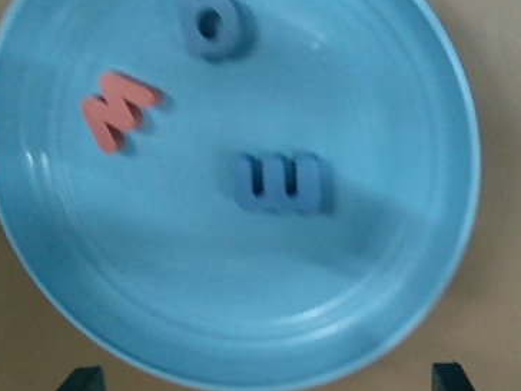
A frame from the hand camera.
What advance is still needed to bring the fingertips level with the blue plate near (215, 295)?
84 mm

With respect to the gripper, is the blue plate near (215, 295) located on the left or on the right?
left

